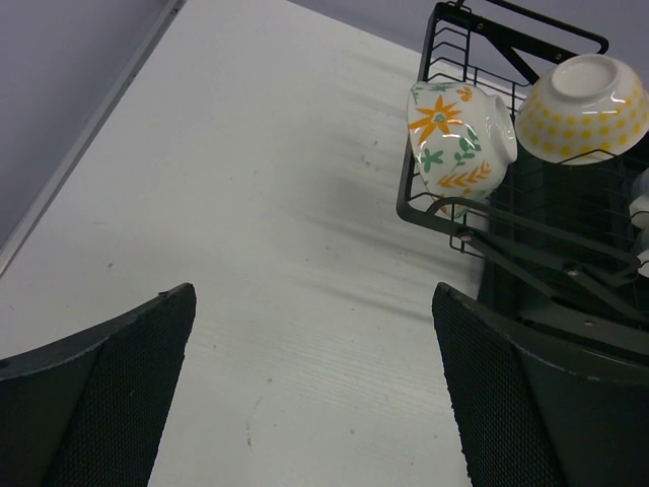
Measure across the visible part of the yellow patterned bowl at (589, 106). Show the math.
True size ≈ 10.0 cm
Edges: (556, 67), (605, 159)
Apparent size = √((605 - 556)² + (159 - 67)²) = 104 px
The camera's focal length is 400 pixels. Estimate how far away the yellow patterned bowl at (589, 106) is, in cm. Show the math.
Depth = focal length · true size / apparent size = 400 · 10.0 / 104 = 38.5 cm
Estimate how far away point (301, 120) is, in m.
0.509
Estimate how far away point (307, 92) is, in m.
0.529
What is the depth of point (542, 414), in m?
0.076
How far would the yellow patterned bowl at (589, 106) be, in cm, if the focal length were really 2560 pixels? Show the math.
Depth = focal length · true size / apparent size = 2560 · 10.0 / 104 = 246.2 cm
